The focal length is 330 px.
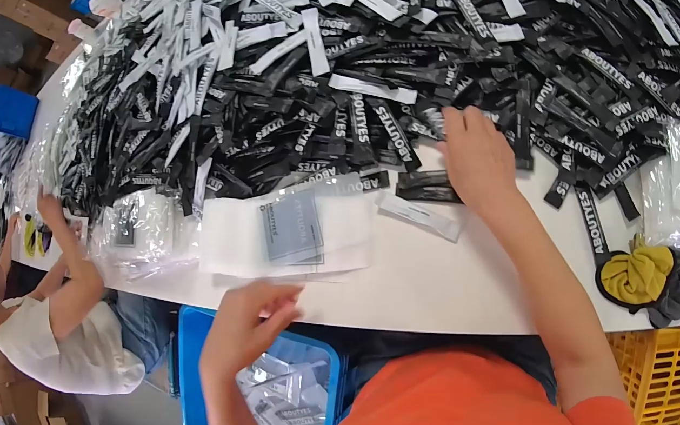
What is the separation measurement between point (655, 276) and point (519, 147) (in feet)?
0.835

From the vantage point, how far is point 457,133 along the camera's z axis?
363 mm

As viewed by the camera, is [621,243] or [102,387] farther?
[102,387]

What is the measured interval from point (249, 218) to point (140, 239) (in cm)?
21.6

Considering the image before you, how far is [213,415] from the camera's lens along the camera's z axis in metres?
0.329

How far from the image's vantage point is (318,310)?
0.476 meters

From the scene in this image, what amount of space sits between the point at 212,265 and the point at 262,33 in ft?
1.249

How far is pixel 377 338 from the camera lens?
56.5cm

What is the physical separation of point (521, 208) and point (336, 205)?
0.248m

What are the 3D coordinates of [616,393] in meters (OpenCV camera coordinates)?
(0.288, 0.187, 0.219)

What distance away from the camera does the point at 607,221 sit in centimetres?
33.7

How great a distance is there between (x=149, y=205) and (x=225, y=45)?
303 mm

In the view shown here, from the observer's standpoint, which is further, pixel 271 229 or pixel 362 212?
pixel 271 229

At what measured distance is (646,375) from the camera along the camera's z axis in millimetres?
317

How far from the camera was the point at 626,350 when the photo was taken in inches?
16.22

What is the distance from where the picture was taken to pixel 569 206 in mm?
358

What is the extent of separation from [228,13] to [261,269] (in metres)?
0.460

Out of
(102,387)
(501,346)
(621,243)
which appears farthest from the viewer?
(102,387)

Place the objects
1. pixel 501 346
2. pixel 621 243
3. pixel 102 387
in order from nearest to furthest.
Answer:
pixel 621 243
pixel 501 346
pixel 102 387

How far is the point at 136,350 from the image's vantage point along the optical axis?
2.563 feet

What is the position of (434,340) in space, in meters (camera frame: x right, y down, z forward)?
(0.154, 0.210, 0.503)

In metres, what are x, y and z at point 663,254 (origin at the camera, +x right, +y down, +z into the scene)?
(0.420, 0.044, 0.276)

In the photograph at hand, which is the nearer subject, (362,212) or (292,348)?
(362,212)
